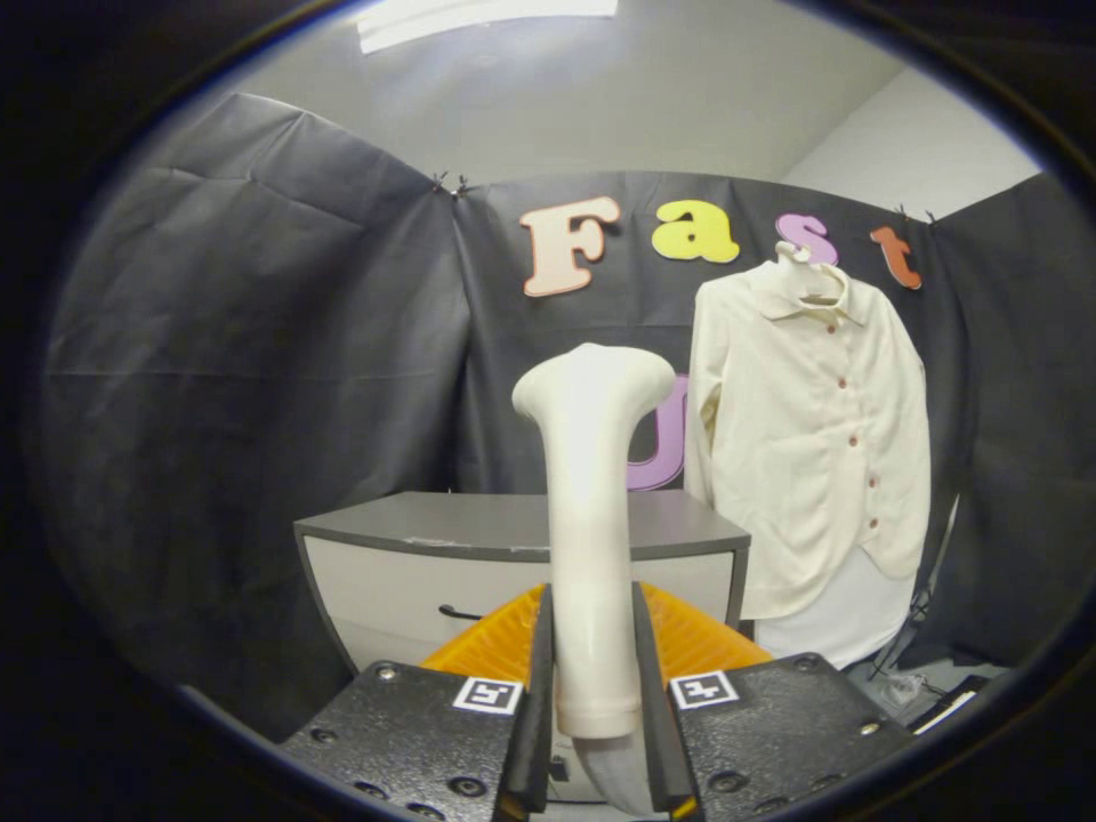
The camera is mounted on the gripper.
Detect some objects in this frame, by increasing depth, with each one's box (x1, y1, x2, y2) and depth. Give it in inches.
gray drawer cabinet: [295, 490, 749, 669], 13.5 in
cream button-up shirt: [684, 243, 930, 620], 19.1 in
white clothes hanger: [775, 240, 844, 299], 21.1 in
purple letter: [775, 213, 838, 265], 33.6 in
yellow letter a: [652, 200, 740, 263], 33.7 in
purple letter: [627, 374, 688, 491], 34.5 in

